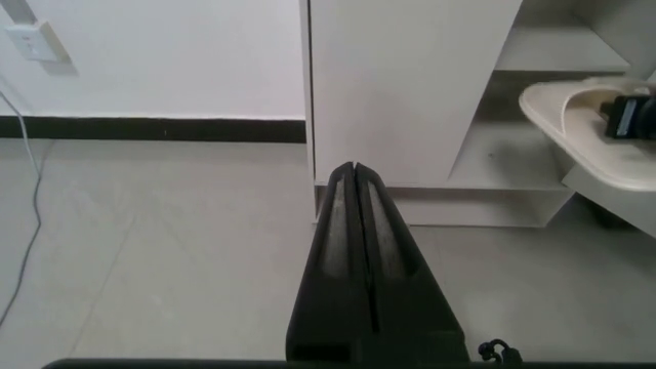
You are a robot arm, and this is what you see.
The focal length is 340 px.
From the camera's viewpoint, the farther of the slippers near column 588, row 122 and pixel column 63, row 296 is pixel column 63, row 296.
From the camera's viewpoint, the farther of pixel column 534, row 301 and pixel column 480, row 22 is pixel column 534, row 301.
From the camera's viewpoint, the farther of pixel column 563, row 335 and pixel column 28, row 246 is pixel column 28, row 246.
From the camera's viewpoint, the farther of pixel column 499, row 207 and pixel column 537, row 54 is pixel column 499, row 207.
A straight line from the slippers near column 588, row 122 to pixel column 537, row 54 would be eighteen centimetres long.
